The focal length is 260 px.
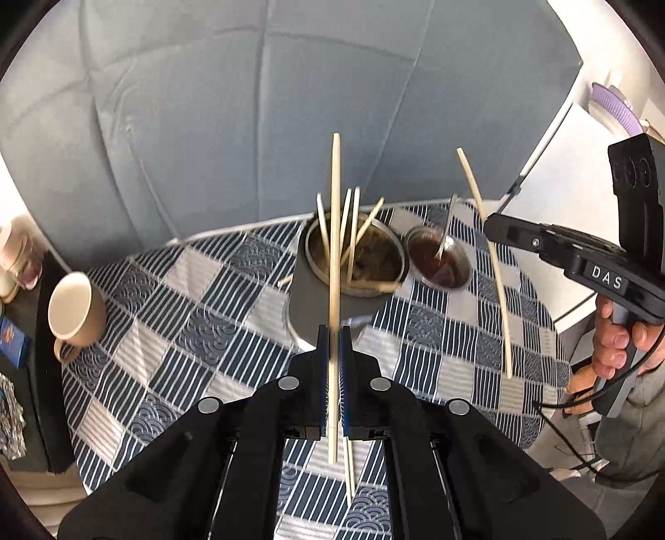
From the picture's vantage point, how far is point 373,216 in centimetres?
26.0

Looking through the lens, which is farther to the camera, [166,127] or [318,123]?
[318,123]

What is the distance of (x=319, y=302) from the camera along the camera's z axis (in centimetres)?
23.4

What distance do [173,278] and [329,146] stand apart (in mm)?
308

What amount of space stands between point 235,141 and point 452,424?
13.28 inches

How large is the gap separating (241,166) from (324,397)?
1.054 feet

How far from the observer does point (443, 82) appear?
0.948 feet

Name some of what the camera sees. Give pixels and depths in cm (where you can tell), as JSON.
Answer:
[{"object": "dark holder", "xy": [355, 253]}, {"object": "spoon", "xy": [447, 225], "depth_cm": 47.4}, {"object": "checked cloth", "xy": [187, 299], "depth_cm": 32.9}, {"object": "wooden chopstick", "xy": [334, 232], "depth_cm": 15.1}, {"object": "beige mug", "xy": [75, 310]}]

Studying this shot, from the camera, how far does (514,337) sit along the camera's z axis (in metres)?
0.423

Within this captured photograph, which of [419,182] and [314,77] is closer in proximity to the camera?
[314,77]

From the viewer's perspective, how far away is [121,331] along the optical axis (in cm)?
27.1

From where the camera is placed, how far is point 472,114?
36.2cm

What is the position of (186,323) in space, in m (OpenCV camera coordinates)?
(-0.201, 0.073, 0.310)

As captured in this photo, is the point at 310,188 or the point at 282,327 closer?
the point at 282,327

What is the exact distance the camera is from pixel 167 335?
0.293 meters

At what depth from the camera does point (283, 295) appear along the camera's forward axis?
0.371 meters

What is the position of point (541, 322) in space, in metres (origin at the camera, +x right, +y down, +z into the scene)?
(0.519, 0.127, 0.465)

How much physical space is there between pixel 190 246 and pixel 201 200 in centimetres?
8.9
